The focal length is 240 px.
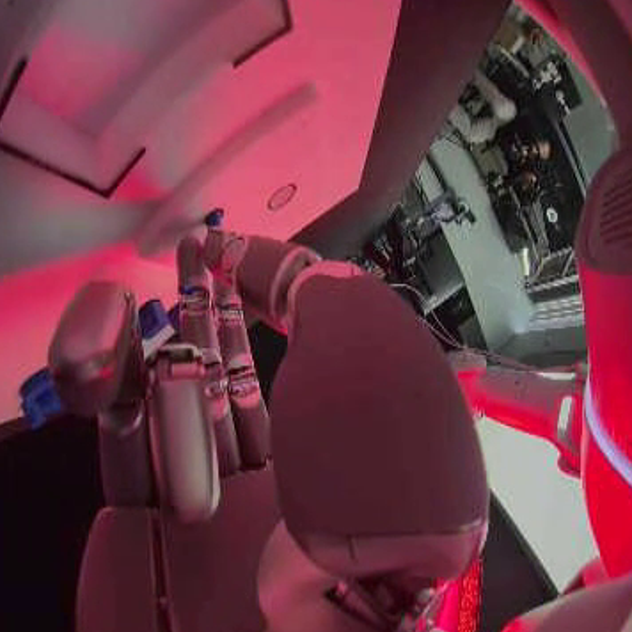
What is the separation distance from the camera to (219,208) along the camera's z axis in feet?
0.392

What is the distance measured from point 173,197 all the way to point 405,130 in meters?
0.208

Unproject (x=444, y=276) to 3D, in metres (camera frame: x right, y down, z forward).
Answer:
(0.806, -0.200, 1.376)

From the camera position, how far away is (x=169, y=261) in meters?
0.127

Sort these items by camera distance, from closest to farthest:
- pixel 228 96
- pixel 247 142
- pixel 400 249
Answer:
pixel 228 96 → pixel 247 142 → pixel 400 249

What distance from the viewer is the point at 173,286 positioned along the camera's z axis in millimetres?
155

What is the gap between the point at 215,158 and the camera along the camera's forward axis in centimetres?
9.1

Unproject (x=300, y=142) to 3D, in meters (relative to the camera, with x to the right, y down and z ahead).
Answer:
(-0.007, -0.080, 0.123)

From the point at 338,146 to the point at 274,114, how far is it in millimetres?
73

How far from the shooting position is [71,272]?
2.87 inches

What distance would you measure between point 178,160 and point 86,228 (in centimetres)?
4.6

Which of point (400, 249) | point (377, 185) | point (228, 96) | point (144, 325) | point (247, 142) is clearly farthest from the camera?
point (400, 249)

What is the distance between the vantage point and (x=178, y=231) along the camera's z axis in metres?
0.111

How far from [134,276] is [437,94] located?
262 mm

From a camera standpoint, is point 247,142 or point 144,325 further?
point 144,325

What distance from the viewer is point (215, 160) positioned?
92 millimetres

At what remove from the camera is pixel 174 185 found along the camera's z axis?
8.6 cm

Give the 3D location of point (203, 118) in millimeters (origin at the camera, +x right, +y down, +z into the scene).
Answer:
(-39, -60, 70)

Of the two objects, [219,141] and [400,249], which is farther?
[400,249]

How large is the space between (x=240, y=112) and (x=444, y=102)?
8.48 inches

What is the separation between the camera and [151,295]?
0.465ft

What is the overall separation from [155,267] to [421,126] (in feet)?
0.861

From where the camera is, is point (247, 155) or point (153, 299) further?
point (153, 299)
